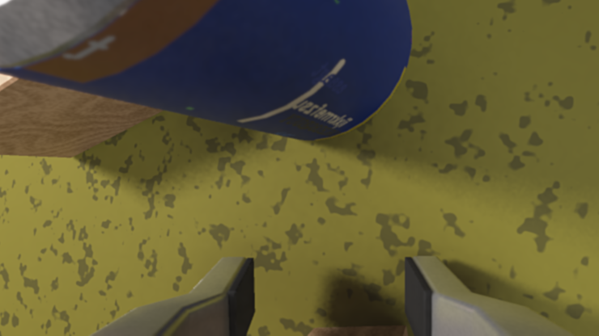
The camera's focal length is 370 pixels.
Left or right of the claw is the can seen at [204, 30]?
Left
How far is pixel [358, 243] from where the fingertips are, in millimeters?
20 millimeters
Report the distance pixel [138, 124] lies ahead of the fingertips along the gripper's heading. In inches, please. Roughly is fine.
2 inches
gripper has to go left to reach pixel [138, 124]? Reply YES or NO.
YES
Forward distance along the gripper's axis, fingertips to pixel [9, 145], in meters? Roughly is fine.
0.03 meters
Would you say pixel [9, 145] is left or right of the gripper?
Left
